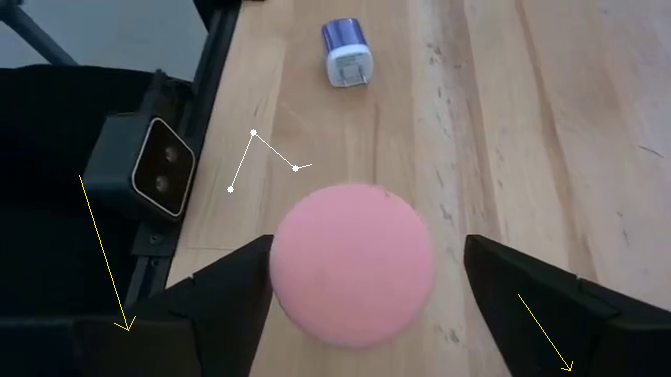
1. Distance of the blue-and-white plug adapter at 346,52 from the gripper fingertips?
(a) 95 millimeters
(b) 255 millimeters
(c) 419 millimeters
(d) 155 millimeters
d
